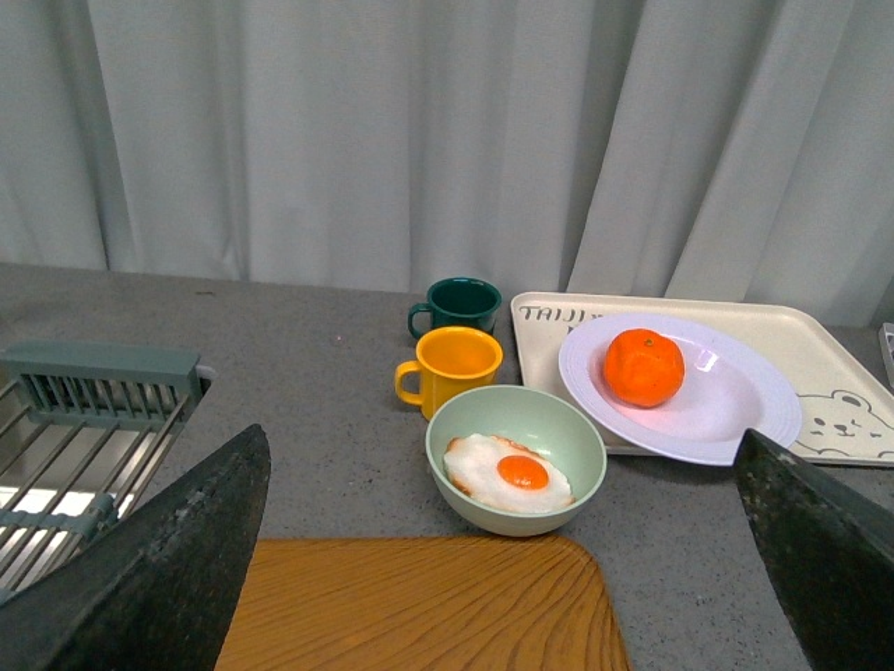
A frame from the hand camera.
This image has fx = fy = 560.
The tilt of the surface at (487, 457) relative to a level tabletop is 6 deg.
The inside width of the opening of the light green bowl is 4.9 inches.
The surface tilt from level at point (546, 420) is 66 deg.
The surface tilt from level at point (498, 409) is 64 deg.
